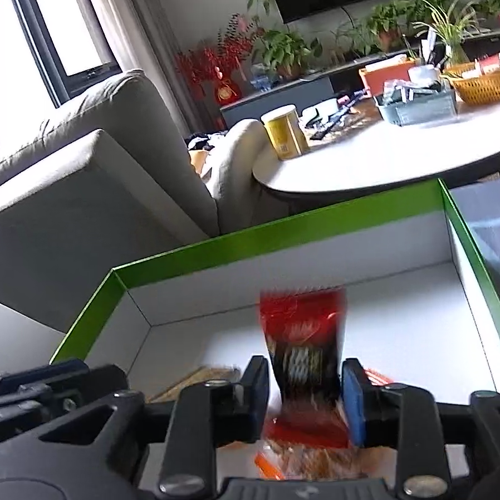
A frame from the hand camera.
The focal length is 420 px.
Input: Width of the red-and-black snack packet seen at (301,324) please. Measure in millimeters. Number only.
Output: 24
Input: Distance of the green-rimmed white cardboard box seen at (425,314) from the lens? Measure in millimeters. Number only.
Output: 260
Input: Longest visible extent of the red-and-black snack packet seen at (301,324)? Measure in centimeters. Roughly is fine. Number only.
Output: 4
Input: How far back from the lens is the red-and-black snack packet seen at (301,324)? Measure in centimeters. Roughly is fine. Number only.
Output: 14
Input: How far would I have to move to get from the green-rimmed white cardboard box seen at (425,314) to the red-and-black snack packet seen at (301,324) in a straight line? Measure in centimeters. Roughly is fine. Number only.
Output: 15
